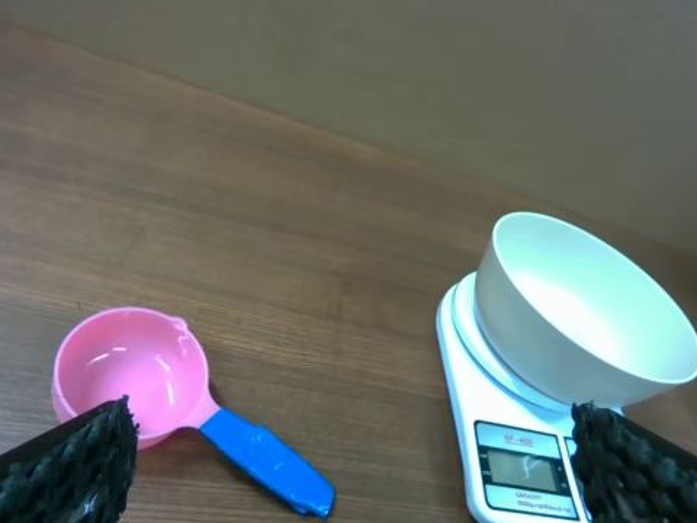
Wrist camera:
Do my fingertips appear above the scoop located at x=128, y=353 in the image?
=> No.
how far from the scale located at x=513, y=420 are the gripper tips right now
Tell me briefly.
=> The scale sits 26.2 centimetres from the gripper's fingertips.
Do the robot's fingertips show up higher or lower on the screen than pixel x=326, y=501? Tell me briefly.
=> In the image, the robot's fingertips appear higher than pixel x=326, y=501.
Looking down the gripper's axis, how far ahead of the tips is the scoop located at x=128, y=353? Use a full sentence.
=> Counting only the direction the gripper points, the scoop located at x=128, y=353 is ahead of the jaw tips by 14.5 centimetres.
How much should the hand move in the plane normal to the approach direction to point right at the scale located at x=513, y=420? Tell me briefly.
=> It's 10.3 centimetres to the right and 16.8 centimetres down.
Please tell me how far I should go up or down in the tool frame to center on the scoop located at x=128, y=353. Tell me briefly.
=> The gripper should go 9.1 centimetres down.
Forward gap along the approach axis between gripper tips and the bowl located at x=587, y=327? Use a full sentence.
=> Along the gripper's pointing direction, the bowl located at x=587, y=327 lies ahead of the fingertips by 26.4 centimetres.
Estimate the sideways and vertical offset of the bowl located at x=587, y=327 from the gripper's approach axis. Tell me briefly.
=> It's 19.0 centimetres to the right and 15.3 centimetres down.
